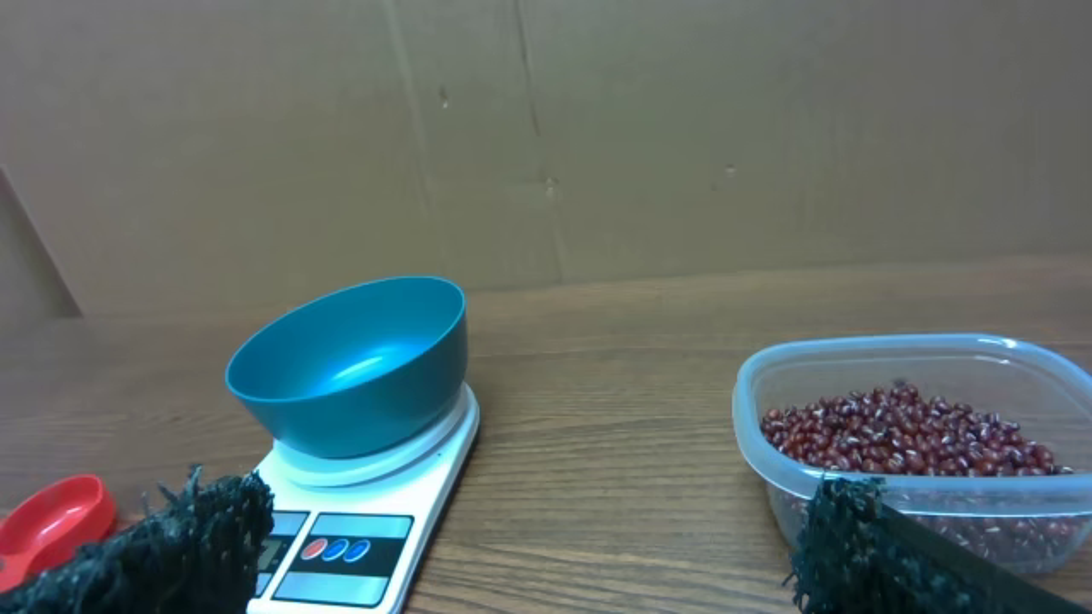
What's the actual width across the bowl at (354, 393)? Roughly is fine. 14 cm
How much distance separates the camera from the scoop at (62, 519)? Roughly is fine. 40 cm
